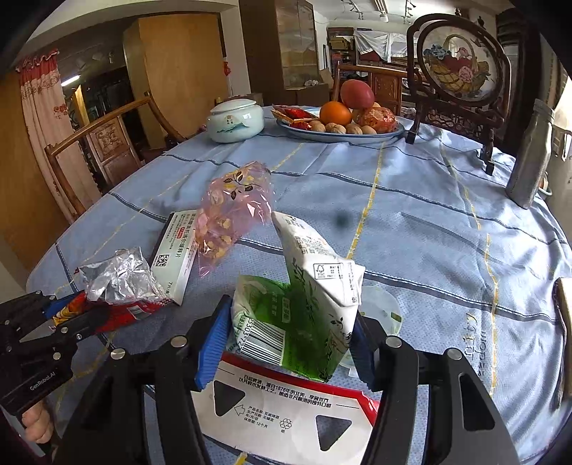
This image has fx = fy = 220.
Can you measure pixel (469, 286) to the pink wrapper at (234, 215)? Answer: about 22.1 cm
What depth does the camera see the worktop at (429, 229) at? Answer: about 20.7 cm
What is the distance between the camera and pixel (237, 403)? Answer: about 10.4 cm
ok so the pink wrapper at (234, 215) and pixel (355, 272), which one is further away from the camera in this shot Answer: the pink wrapper at (234, 215)
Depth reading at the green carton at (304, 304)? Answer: about 10.3 cm
